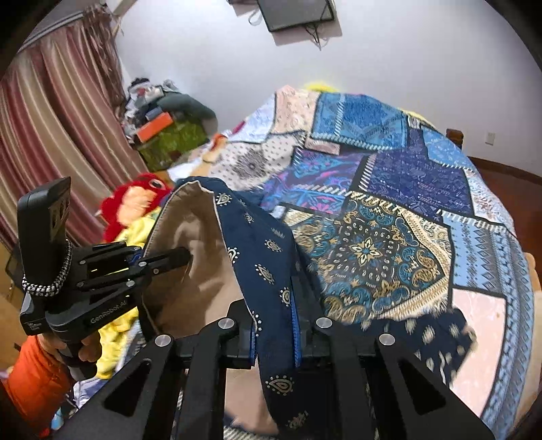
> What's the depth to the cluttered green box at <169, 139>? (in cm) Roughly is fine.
About 131 cm from the camera.
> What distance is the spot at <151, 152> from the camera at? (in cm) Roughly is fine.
Roughly 139 cm.
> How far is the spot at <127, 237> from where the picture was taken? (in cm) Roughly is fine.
Close to 47 cm.
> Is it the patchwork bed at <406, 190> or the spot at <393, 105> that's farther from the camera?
the spot at <393, 105>
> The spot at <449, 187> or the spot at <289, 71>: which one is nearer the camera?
The closer one is the spot at <449, 187>.
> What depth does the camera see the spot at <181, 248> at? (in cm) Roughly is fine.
I'd estimate 17 cm.
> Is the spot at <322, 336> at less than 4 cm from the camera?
No
